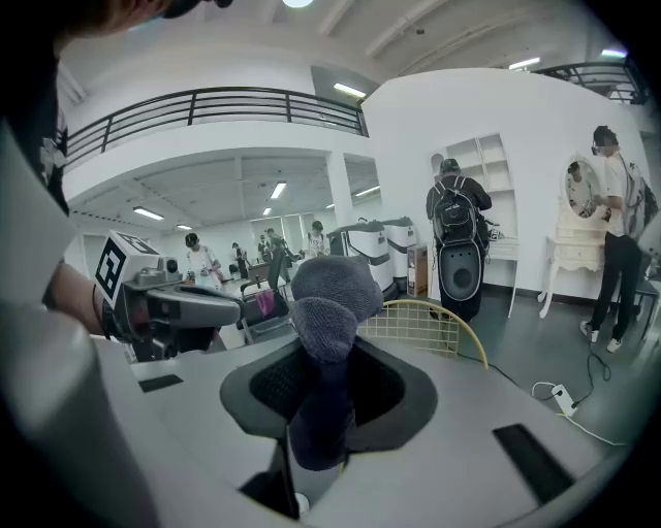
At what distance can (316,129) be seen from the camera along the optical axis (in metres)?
1.911

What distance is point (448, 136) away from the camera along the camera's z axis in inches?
46.63

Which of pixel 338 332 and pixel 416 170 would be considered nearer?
pixel 338 332

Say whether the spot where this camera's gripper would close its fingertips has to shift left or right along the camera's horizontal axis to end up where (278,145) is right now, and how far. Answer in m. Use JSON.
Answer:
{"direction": "left", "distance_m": 0.697}

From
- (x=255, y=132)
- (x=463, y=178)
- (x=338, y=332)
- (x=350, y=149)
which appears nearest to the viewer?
(x=338, y=332)

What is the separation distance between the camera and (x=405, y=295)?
1.902 m

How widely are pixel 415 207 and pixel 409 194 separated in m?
0.203

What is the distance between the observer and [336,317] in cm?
8.3

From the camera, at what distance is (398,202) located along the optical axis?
6.912ft

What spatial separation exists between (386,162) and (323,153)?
95.3 centimetres

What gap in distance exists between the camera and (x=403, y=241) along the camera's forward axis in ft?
6.014

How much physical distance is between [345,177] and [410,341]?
222.6 cm

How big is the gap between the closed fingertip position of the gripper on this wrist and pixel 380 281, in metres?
1.711

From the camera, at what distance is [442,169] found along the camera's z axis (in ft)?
3.506

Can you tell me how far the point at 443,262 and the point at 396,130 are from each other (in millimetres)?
1878

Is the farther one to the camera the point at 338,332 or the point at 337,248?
the point at 337,248

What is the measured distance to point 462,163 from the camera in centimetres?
119.8

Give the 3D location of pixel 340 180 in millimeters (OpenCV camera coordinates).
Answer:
(123, -1145, 2181)

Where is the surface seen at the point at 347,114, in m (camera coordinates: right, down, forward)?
(0.280, -2.591, 2.233)

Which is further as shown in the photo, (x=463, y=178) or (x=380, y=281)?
(x=380, y=281)

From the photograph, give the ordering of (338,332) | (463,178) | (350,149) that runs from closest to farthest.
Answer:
(338,332), (463,178), (350,149)

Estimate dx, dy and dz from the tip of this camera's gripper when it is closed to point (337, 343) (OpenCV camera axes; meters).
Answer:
(0.010, -0.005, -0.025)

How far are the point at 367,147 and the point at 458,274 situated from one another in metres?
2.383

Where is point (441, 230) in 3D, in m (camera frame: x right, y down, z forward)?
(0.841, -0.211, 1.050)

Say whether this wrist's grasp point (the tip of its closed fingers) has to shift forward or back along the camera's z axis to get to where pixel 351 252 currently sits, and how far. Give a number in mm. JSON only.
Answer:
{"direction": "forward", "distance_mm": 1670}

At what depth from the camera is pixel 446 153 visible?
1287 mm

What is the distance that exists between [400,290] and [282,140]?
100.18 inches
